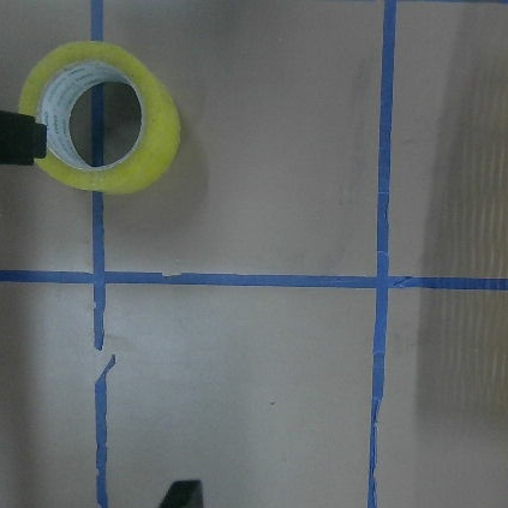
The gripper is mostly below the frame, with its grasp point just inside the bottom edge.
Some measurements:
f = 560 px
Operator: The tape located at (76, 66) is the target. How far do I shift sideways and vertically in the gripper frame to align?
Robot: Move the gripper 20.4 centimetres to the left and 19.8 centimetres up.
